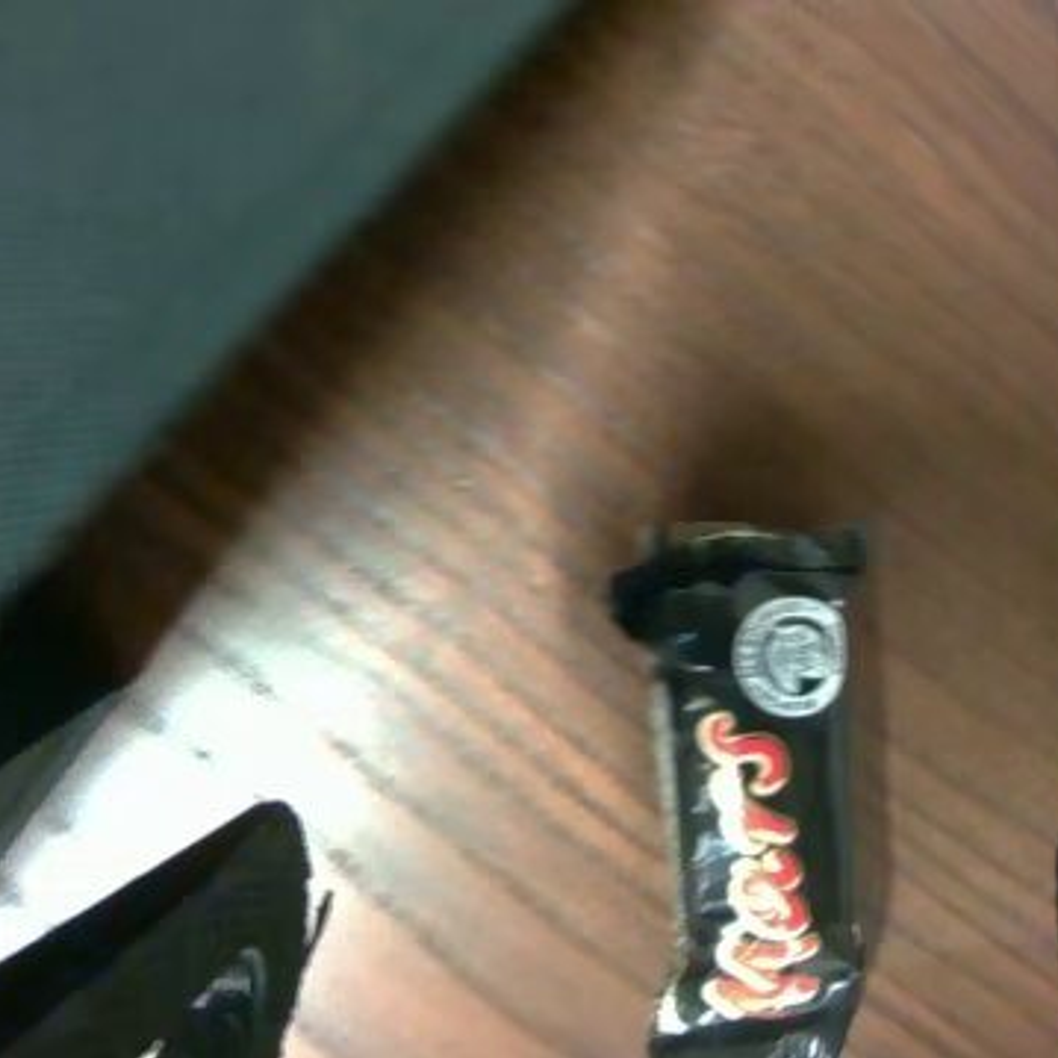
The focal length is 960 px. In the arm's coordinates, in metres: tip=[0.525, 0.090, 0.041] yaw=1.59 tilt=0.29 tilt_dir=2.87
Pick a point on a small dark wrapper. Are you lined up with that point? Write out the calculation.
Small dark wrapper: pixel (732, 599)
Spot straight below the gripper: (644, 738)
Offset right in the picture: about 0.011 m
Offset up in the picture: about 0.021 m
Picture right, in the arm's axes = (cos(yaw), sin(yaw)) = (cos(1.59), sin(1.59)) = (-0.019, 1.000)
Picture up, in the arm's axes = (-sin(yaw), cos(yaw)) = (-1.000, -0.019)
Move = offset right * picture right + offset up * picture up = 0.011 * (-0.019, 1.000) + 0.021 * (-1.000, -0.019) = (-0.021, 0.011) m
Target = tip + move = (0.525, 0.090) + (-0.021, 0.011) = (0.504, 0.101) m
Distance to move = sqrt((-0.021)^2 + 0.011^2) = 0.024 m
Lined up (within 0.02 m)? 0.024 >= 0.02, so no
